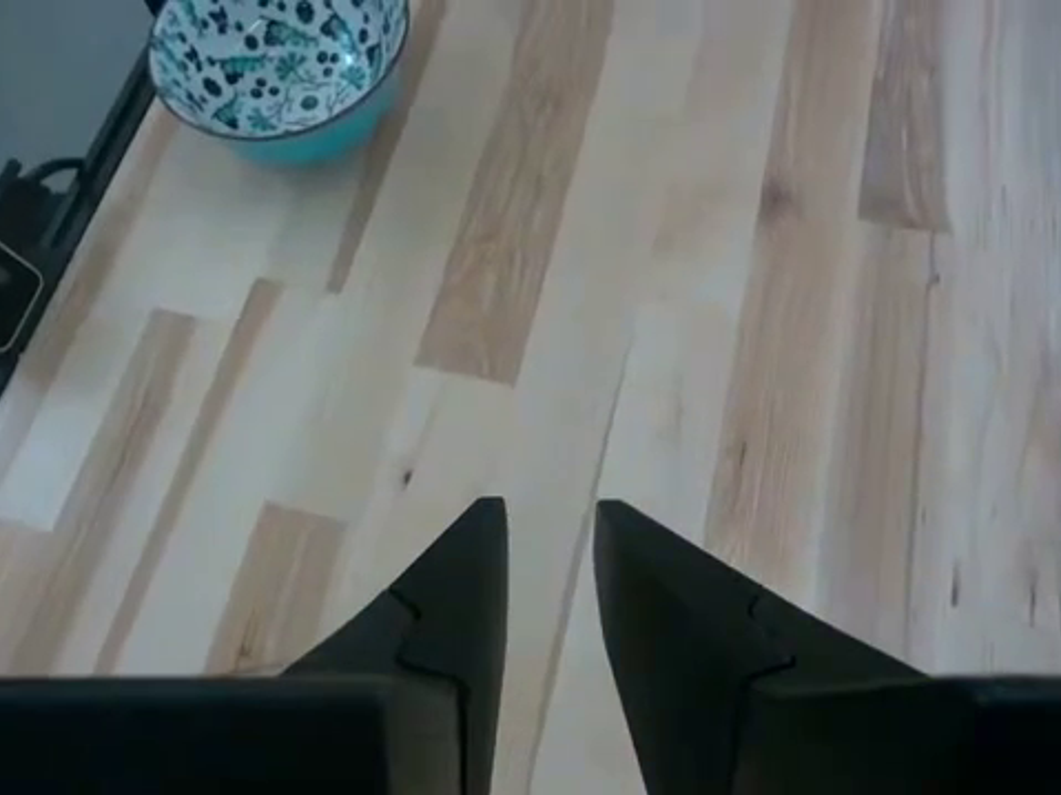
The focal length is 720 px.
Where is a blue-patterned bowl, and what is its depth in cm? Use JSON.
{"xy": [269, 67], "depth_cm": 36.0}
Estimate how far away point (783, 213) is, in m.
0.327
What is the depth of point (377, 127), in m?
0.365
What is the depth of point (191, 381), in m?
0.324
